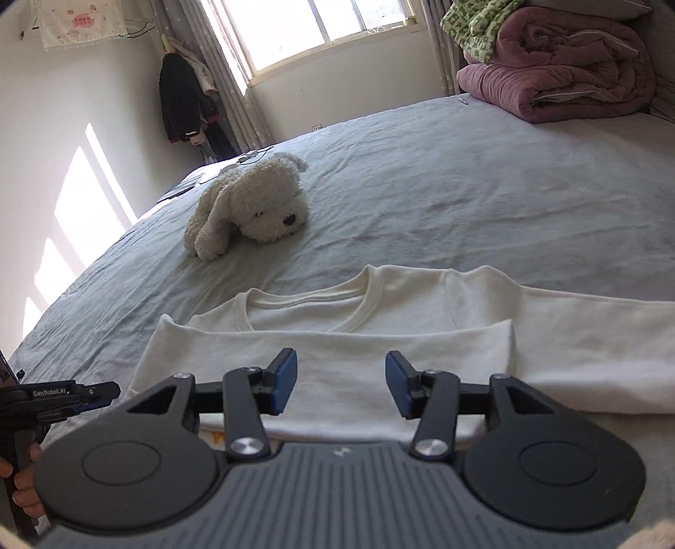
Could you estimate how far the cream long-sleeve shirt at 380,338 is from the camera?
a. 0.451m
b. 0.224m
b. 0.224m
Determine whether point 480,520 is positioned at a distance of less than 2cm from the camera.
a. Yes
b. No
b. No
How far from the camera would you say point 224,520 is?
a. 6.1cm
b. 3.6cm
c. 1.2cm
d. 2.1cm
b. 3.6cm
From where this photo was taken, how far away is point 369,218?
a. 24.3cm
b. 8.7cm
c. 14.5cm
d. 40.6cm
d. 40.6cm
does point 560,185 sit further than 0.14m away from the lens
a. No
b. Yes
b. Yes
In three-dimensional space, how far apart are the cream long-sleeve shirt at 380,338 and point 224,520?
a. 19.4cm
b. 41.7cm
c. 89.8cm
a. 19.4cm
